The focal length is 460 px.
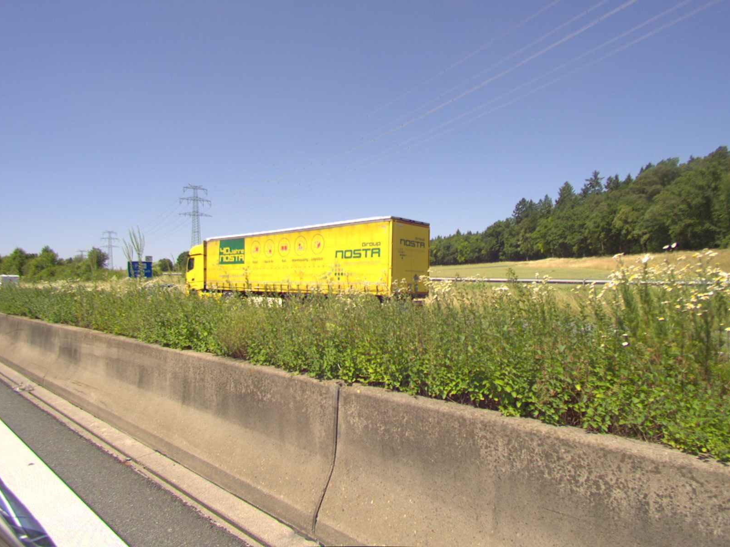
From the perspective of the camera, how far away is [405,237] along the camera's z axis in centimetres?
1657

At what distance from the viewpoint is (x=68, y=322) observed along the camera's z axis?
23.3 ft

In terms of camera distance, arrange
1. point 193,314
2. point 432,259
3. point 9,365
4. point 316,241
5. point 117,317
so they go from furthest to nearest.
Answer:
point 316,241
point 432,259
point 9,365
point 117,317
point 193,314

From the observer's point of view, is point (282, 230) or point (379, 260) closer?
point (379, 260)

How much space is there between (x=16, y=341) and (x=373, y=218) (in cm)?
1185

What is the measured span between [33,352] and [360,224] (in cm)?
1215

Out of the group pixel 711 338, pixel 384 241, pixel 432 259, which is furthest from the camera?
pixel 384 241

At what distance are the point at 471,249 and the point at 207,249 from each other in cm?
1577

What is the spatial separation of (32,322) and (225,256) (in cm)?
1778

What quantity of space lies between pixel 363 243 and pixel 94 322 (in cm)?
1240

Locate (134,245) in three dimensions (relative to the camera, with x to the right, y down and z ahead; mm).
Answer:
(-3846, -456, 7604)

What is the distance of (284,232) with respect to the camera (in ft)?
69.6

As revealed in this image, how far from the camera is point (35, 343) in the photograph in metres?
7.51

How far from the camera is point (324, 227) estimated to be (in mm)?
19431

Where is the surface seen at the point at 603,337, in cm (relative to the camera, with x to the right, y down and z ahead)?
(166, 43, 318)

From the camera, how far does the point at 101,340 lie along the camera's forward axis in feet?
18.2

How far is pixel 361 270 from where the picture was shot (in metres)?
18.0

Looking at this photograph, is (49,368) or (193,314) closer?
(193,314)

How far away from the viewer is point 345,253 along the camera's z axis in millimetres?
18589

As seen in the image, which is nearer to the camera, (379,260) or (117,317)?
(117,317)

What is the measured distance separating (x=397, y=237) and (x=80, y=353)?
476 inches

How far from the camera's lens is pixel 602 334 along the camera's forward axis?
3.03 m

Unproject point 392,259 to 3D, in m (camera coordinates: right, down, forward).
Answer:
(1.03, -0.51, 16.95)
